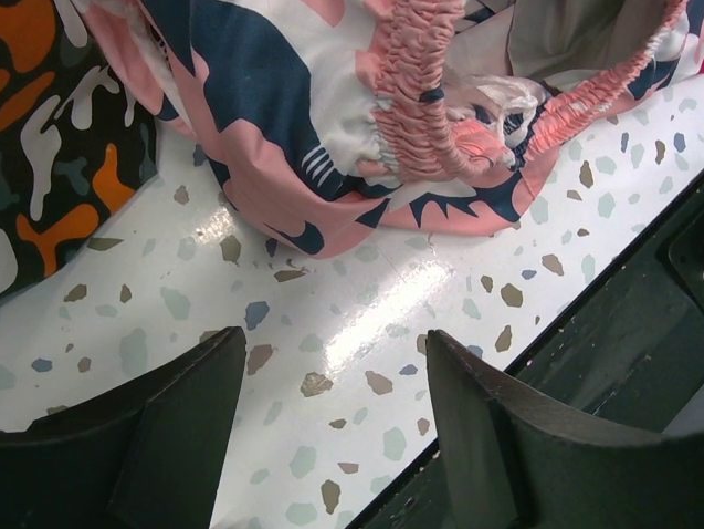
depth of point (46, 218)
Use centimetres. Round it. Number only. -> 20
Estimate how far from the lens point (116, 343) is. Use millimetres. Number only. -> 245
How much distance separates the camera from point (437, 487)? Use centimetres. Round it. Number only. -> 28
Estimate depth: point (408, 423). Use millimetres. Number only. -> 278
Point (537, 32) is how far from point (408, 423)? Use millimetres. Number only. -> 266
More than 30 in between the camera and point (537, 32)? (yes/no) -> No.
